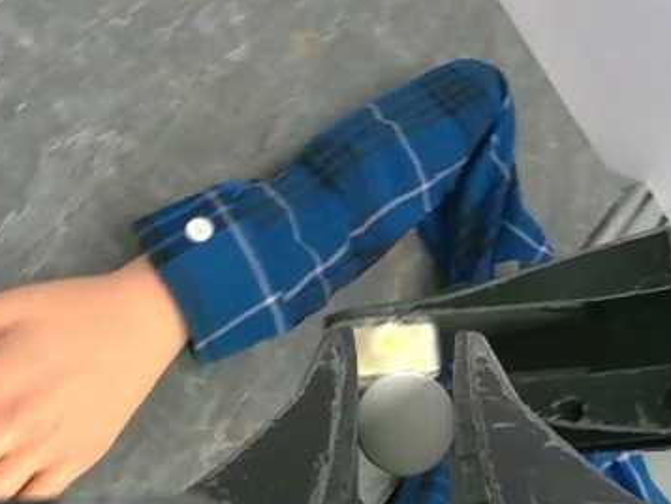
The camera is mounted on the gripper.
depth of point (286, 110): 54.7 centimetres
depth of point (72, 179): 44.2 centimetres
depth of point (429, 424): 12.2 centimetres
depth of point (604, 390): 25.2 centimetres
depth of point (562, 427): 26.2 centimetres
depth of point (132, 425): 41.9 centimetres
